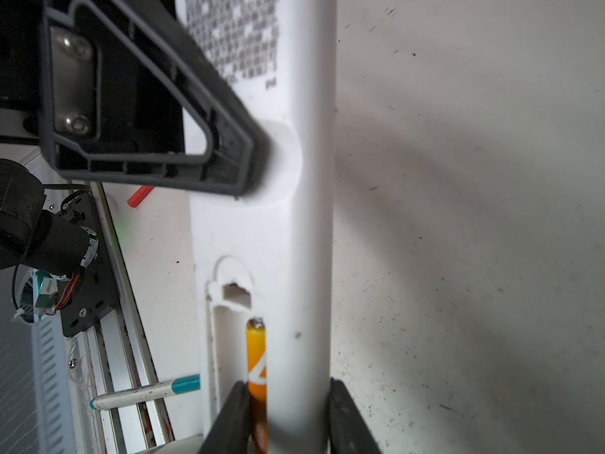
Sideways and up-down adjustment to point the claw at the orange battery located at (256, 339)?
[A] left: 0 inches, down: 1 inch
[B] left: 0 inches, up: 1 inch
B
